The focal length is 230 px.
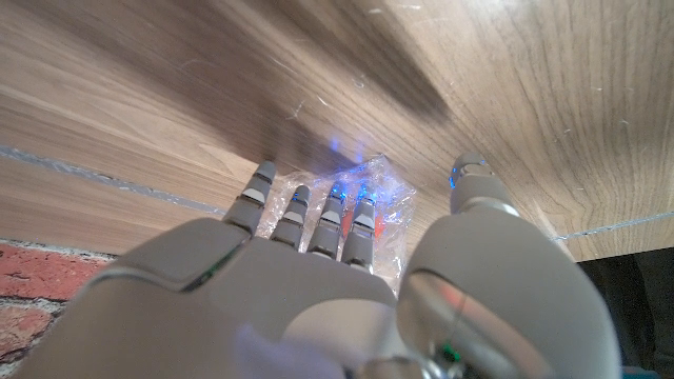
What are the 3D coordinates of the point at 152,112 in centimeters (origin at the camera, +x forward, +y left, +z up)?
(14.6, 11.8, 5.0)

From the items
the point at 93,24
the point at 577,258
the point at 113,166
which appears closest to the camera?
the point at 93,24

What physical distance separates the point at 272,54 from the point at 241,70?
0.78 inches

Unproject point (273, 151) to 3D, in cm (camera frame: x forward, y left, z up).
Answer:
(17.9, 5.2, 3.3)

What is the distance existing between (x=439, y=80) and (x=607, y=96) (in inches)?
4.25

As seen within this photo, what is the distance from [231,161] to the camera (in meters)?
0.19

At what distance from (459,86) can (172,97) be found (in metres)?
0.17

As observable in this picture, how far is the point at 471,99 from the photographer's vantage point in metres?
0.14

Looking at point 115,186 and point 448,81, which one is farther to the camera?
point 115,186

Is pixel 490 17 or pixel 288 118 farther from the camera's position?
pixel 288 118

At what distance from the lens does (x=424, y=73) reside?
128mm

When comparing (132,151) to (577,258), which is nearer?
(132,151)

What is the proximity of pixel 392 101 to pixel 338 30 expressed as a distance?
5.1cm

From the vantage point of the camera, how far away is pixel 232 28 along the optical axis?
107mm

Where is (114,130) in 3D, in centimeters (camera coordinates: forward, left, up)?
(15.7, 15.3, 4.2)

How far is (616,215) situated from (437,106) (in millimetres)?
331

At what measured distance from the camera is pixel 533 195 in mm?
246

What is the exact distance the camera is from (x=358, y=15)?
10.4 centimetres

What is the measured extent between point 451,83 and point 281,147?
118 millimetres

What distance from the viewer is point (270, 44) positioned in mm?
113

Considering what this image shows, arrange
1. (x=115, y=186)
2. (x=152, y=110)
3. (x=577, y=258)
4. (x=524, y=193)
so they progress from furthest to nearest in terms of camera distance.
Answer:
(x=577, y=258) > (x=524, y=193) > (x=115, y=186) > (x=152, y=110)

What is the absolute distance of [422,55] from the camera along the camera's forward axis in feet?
0.39

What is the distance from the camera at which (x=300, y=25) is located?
107 millimetres
